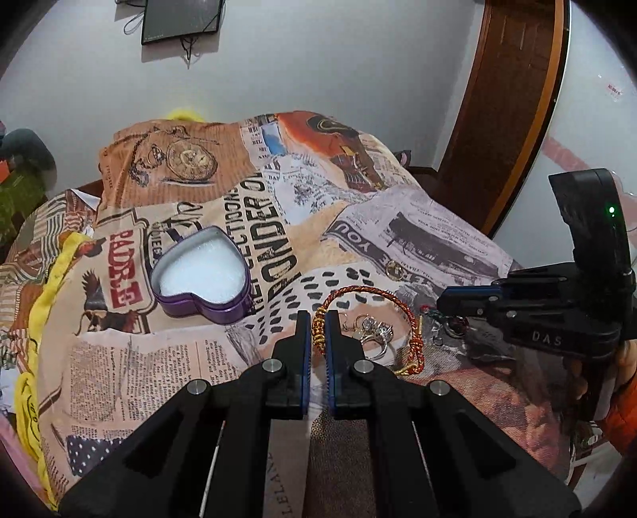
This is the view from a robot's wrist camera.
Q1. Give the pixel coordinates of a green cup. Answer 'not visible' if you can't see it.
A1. not visible

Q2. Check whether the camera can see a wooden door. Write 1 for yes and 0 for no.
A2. 1

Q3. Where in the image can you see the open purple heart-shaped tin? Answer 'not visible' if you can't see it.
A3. (203, 275)

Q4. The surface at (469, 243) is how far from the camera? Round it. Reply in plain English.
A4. Roughly 31 cm.

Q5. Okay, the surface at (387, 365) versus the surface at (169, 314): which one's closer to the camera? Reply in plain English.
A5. The surface at (387, 365) is in front.

